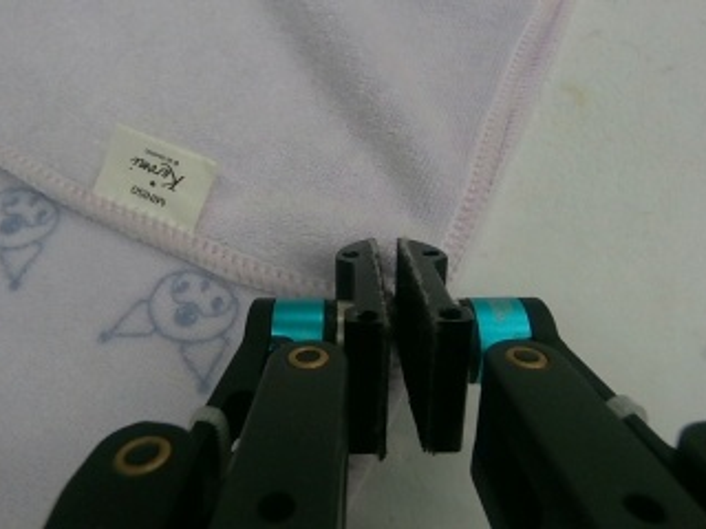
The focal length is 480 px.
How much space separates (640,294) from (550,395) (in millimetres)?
77

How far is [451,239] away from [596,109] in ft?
0.231

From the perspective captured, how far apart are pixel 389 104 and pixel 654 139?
0.264ft

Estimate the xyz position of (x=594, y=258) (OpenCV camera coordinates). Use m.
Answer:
(0.062, -0.001, 0.125)

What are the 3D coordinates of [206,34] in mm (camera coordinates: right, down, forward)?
(-49, -77, 157)

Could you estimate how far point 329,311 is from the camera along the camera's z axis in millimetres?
81

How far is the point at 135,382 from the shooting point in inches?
4.08

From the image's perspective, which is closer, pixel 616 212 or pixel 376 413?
pixel 376 413

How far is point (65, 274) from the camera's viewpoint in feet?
0.375

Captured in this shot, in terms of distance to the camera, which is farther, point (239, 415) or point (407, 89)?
point (407, 89)

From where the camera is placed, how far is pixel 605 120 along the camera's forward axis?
0.149m

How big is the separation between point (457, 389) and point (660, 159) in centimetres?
11.2

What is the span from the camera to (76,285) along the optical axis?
0.372ft

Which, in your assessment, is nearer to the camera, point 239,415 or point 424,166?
point 239,415

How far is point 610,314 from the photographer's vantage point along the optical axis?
118 mm

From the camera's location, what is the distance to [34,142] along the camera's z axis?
0.132 metres

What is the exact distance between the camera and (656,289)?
0.402 ft

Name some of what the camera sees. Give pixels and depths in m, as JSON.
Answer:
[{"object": "label", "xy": [155, 175], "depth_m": 0.129}, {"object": "towel", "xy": [257, 89], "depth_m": 0.146}]
